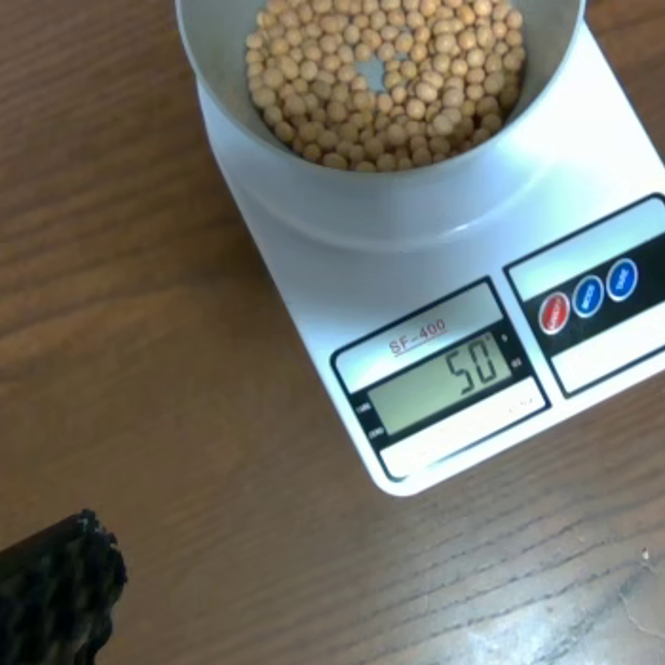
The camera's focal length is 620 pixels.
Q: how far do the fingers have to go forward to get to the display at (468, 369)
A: 5.3 in
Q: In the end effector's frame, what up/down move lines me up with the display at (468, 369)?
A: 1.5 in down
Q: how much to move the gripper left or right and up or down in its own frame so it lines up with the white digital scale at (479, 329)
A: 1.0 in right / 1.0 in down
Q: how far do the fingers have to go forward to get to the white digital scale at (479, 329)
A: 5.5 in
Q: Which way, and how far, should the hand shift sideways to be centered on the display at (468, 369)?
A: 0.8 in right
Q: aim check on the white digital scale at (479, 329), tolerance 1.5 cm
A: no
